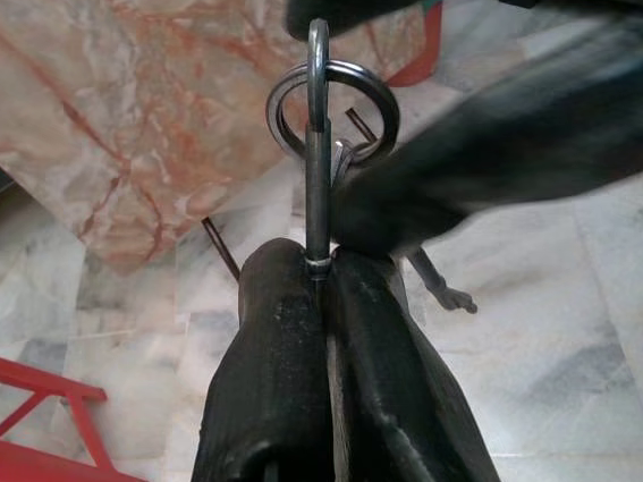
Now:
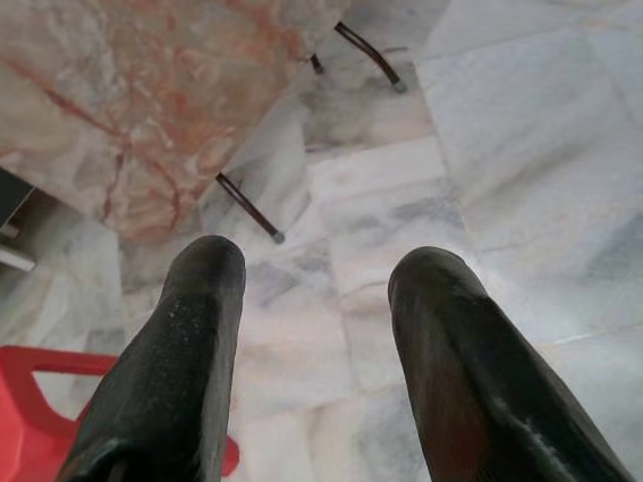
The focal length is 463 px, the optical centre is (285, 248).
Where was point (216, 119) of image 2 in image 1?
[216, 166]
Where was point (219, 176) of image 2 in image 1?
[205, 219]
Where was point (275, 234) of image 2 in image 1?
hidden
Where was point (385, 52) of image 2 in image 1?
hidden
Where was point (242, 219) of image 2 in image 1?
[215, 263]
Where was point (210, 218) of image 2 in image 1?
[184, 256]
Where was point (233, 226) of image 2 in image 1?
[205, 268]
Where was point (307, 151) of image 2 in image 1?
[293, 214]
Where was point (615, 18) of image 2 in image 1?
hidden
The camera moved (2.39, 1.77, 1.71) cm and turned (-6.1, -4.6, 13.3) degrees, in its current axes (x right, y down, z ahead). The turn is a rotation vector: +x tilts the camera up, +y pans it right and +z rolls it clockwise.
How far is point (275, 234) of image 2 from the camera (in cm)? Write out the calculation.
Match in image 1: hidden, so can't triangulate
Estimated depth: about 106.4 cm
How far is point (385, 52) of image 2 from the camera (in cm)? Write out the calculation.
Match in image 1: hidden, so can't triangulate
Estimated depth: about 116.7 cm
